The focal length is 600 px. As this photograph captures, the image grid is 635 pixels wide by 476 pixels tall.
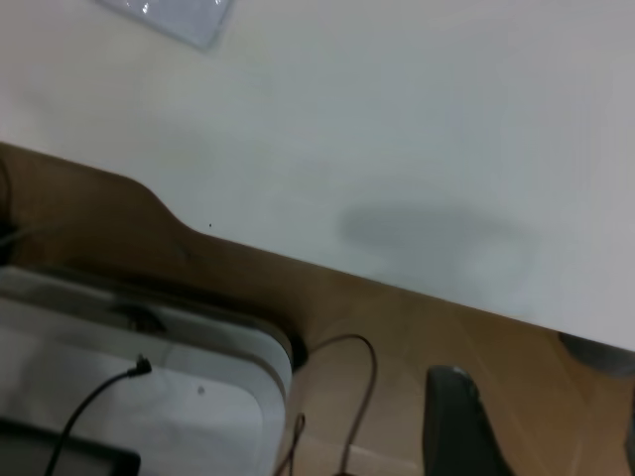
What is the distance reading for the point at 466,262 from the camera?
45.7 centimetres

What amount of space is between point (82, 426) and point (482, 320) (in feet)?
2.738

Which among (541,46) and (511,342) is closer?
(541,46)

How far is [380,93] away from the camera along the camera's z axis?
17.71 inches

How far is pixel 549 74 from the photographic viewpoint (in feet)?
1.468

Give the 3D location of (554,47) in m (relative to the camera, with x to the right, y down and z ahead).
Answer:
(0.177, -0.144, 0.446)

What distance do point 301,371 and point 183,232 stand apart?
1.294 ft

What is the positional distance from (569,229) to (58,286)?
30.29 inches

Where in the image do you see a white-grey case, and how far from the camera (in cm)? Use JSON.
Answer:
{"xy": [149, 387], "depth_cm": 75.2}

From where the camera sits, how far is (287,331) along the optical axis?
4.276ft

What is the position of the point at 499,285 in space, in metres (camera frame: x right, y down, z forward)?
(0.142, 0.032, 0.458)

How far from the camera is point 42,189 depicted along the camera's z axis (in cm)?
131.6

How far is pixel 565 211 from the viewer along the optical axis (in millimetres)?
454

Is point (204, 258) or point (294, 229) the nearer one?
point (294, 229)

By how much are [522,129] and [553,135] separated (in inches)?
0.91

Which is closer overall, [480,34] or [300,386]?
[480,34]

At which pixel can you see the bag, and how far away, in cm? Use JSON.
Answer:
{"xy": [173, 15], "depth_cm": 44.7}

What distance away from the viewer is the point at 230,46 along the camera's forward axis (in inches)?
17.66

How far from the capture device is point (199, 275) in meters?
1.309
